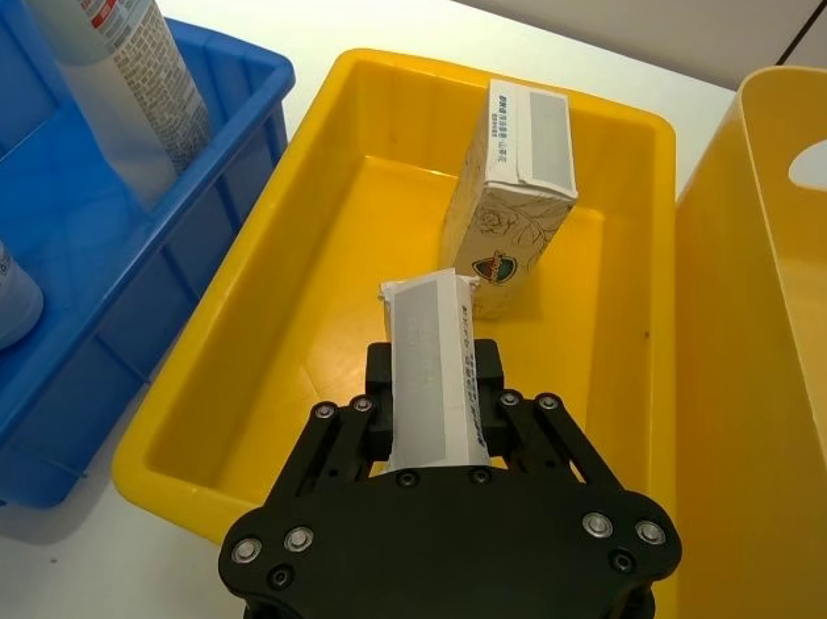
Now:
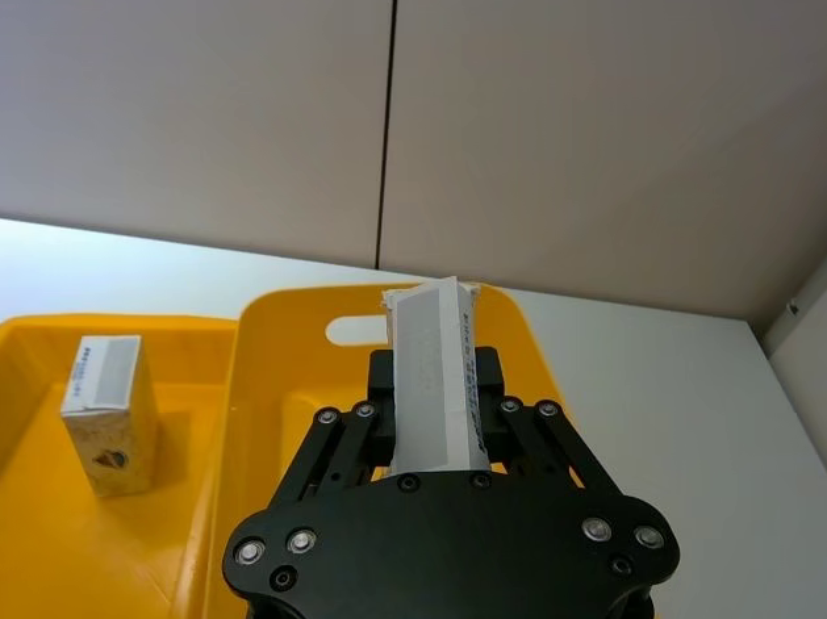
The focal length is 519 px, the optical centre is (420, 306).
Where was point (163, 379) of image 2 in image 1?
hidden
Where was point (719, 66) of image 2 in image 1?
out of view
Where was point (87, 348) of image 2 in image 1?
[502, 97]
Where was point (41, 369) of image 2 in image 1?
[363, 132]
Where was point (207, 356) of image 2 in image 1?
[587, 158]
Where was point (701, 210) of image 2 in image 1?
out of view
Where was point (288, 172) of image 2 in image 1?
out of view
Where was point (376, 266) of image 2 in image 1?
hidden
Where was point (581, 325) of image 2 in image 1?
out of view
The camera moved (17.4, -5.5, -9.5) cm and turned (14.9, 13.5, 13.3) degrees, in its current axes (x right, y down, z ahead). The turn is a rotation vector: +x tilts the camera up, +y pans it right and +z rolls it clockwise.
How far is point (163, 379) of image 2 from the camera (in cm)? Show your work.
In image 1: hidden, so can't triangulate
Depth ~ 41.1 cm
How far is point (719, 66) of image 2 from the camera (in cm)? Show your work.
In image 1: out of view, so can't triangulate
Depth ~ 40.3 cm
